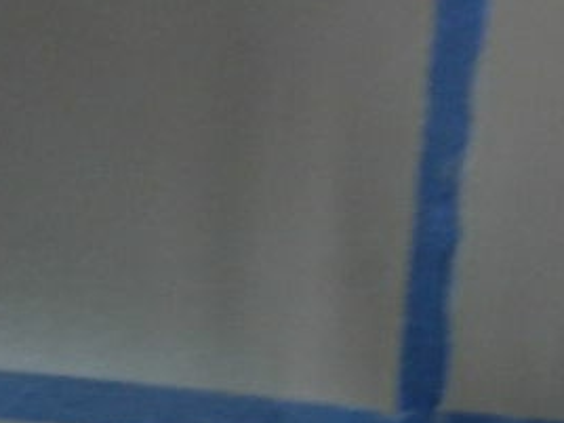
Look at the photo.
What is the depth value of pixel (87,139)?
18.7 centimetres

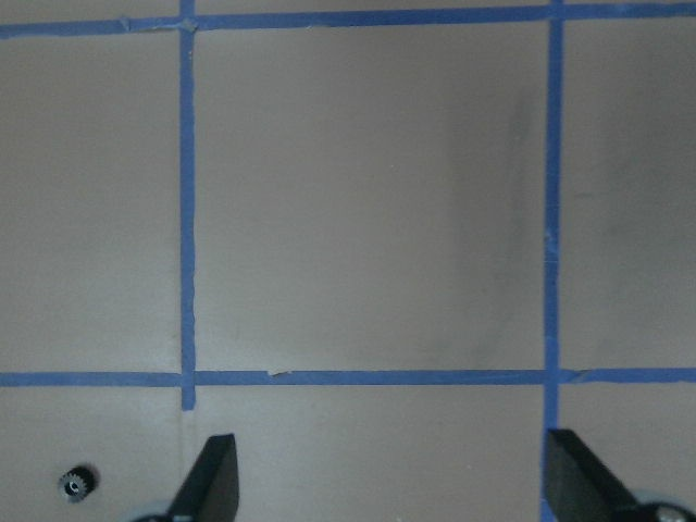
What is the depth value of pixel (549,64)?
33.0 centimetres

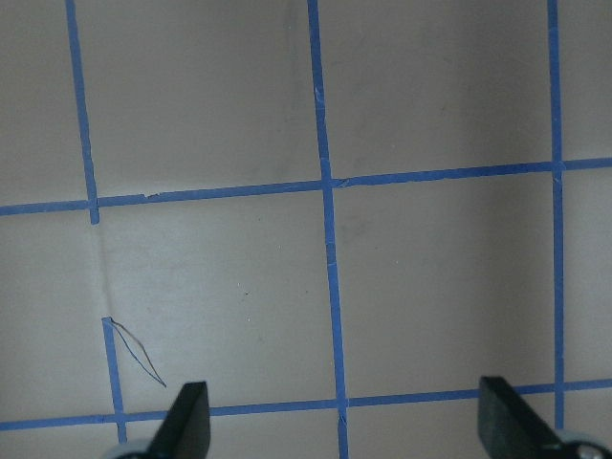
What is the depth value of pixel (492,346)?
48.2 centimetres

